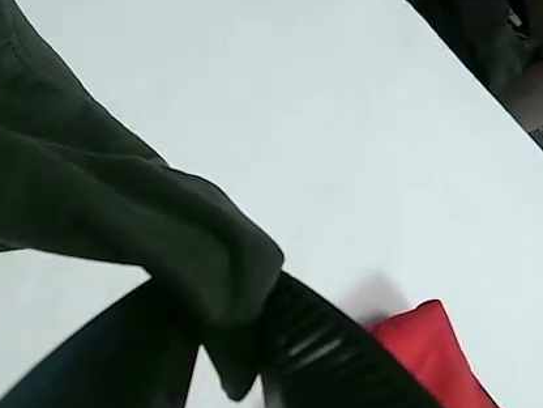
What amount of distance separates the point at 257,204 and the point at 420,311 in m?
0.10

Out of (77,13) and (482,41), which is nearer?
(77,13)

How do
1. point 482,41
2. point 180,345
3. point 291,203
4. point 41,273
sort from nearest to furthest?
point 180,345
point 41,273
point 291,203
point 482,41

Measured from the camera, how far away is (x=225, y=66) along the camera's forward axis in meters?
0.31

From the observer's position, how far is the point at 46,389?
8.9 cm

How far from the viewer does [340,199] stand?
0.34m

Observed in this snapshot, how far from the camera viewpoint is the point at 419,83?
1.362ft

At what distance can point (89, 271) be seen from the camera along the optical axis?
24.0cm

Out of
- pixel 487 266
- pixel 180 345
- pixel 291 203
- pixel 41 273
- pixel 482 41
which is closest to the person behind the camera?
pixel 180 345

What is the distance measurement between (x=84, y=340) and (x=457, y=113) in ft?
1.25

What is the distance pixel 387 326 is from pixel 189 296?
20.7cm

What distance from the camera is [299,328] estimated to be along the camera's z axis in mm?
110

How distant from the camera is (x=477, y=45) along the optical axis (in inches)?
74.54

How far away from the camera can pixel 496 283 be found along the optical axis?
40.9 cm

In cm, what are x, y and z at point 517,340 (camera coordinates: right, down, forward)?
(16.2, 9.0, 40.7)

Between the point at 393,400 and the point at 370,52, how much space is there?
0.33 meters

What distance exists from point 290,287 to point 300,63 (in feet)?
0.80

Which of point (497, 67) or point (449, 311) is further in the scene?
point (497, 67)

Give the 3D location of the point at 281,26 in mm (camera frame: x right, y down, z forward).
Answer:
(6, -104, 346)

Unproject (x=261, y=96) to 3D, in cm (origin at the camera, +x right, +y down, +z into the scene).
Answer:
(-0.5, -5.9, 32.2)

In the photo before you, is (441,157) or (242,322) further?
(441,157)

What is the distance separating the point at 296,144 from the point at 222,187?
5.9 centimetres

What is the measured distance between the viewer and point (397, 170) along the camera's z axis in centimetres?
37.6
